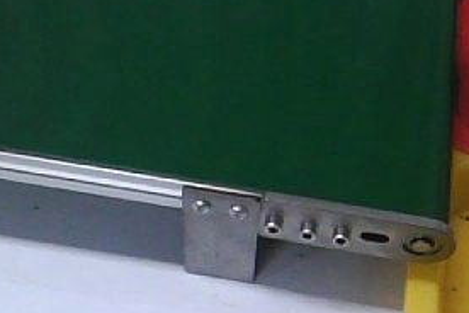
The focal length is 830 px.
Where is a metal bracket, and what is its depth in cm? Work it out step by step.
Position in the image: (220, 218)
Endpoints: (184, 230), (257, 236)
Size in pixels = √((257 - 184)² + (236 - 230)²) = 73 px
Actual size ≈ 3.3 cm
Depth = focal length · actual size / size in pixels = 830 · 3.3 / 73 = 37.5 cm
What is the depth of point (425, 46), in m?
0.39
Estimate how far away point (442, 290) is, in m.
0.40
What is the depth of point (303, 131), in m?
0.36
